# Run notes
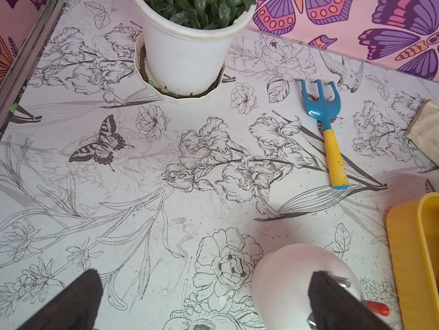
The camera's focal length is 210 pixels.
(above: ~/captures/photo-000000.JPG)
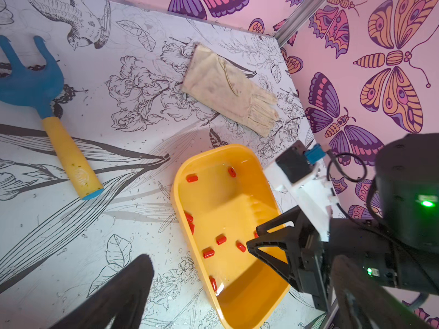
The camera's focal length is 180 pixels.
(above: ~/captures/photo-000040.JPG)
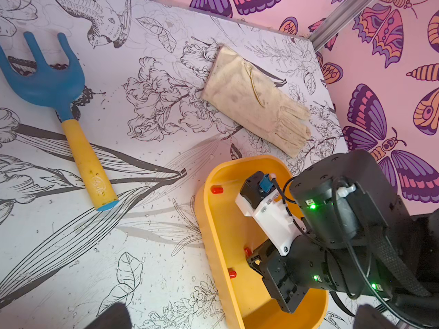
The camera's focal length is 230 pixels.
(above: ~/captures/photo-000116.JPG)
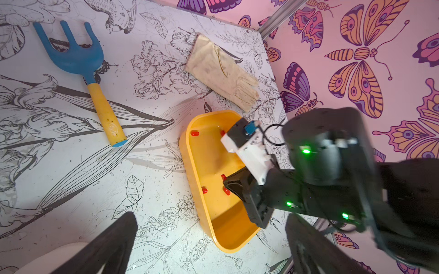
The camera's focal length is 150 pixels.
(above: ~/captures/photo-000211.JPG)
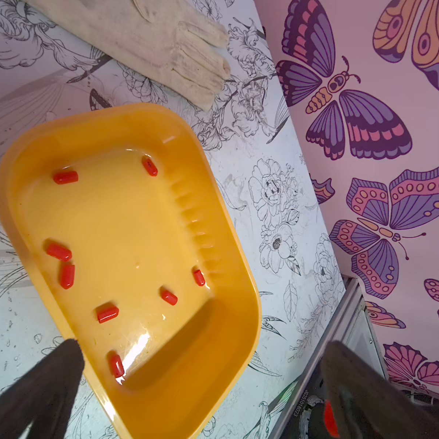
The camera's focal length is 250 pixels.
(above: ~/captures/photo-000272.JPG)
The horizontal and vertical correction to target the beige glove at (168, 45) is 4 cm to the left and 13 cm up.
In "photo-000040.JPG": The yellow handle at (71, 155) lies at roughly 22 cm from the camera.
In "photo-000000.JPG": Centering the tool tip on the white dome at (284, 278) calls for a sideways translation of 8 cm to the right.
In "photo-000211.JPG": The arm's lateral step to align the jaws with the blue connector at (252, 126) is 6 cm to the right.
